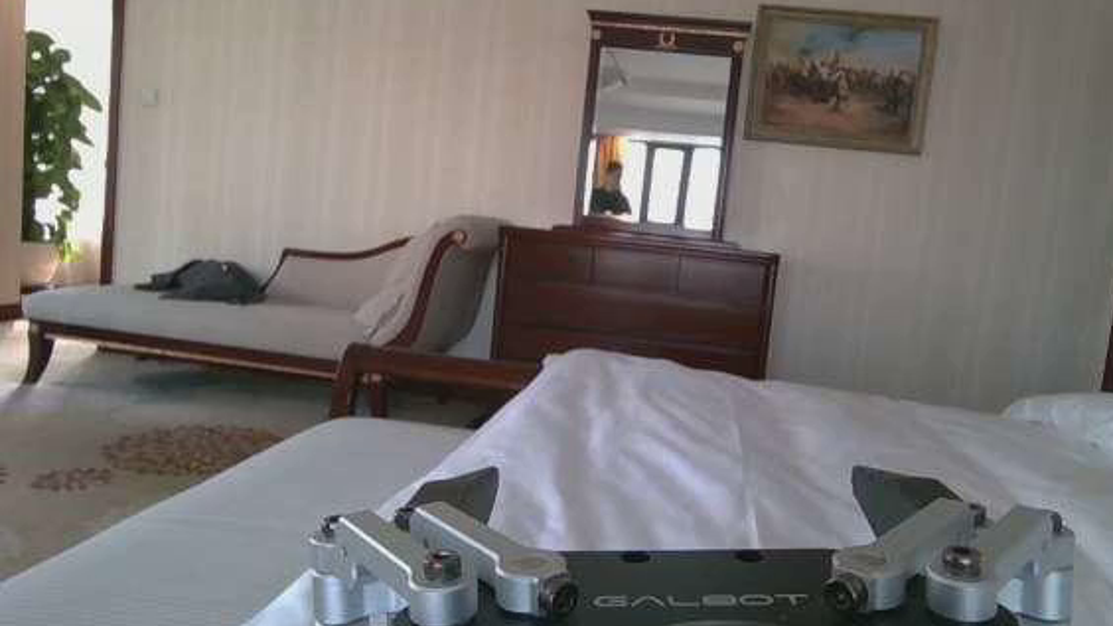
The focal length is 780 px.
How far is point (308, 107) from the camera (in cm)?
375.1
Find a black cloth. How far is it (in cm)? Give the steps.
Position in the image: (200, 279)
Edges: (151, 277), (257, 284)
Apparent size = sqrt((257 - 151)**2 + (284 - 277)**2) = 106 px
Physical size ~ 49.6 cm
Depth = focal length * physical size / apparent size = 780 * 49.6 / 106 = 365.0 cm
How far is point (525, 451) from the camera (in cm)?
100.2
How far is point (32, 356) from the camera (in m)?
3.218
